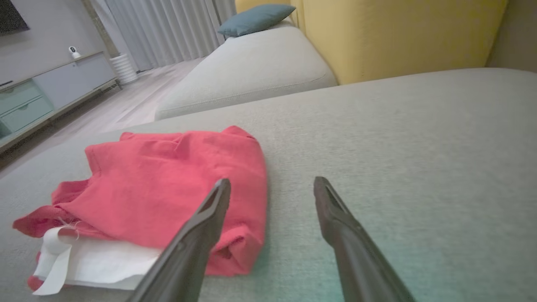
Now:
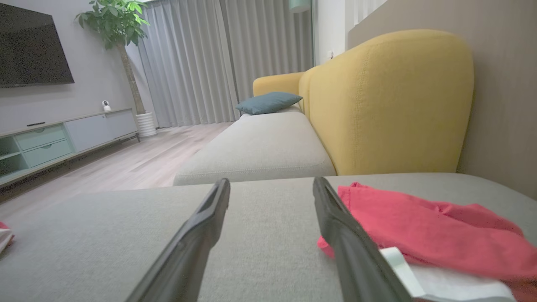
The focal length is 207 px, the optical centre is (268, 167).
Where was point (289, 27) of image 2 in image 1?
out of view
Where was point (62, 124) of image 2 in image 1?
[31, 80]
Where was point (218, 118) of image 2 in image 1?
[202, 51]
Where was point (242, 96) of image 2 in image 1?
[224, 17]
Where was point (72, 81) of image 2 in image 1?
[26, 27]
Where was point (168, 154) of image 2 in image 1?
[154, 99]
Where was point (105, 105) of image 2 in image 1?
[73, 51]
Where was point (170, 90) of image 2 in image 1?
[140, 23]
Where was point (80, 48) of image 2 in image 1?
out of view
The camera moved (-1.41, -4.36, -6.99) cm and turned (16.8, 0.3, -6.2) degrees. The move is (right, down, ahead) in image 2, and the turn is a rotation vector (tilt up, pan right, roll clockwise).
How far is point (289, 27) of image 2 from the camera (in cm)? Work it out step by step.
In image 1: out of view, so can't triangulate
Depth ≈ 327.2 cm
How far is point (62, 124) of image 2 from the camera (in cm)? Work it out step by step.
In image 1: (31, 80)
Lens distortion: too large to triangulate
Depth ≈ 193.2 cm
